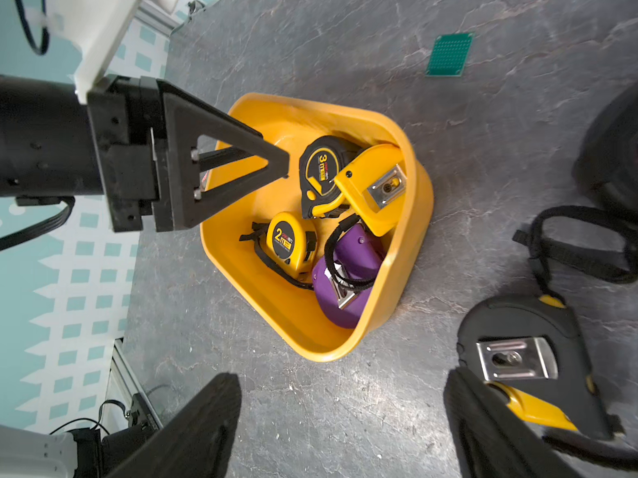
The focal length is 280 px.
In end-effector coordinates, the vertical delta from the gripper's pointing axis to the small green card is 117mm up.
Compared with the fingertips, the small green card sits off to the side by 85mm to the right.
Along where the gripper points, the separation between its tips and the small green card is 193mm.
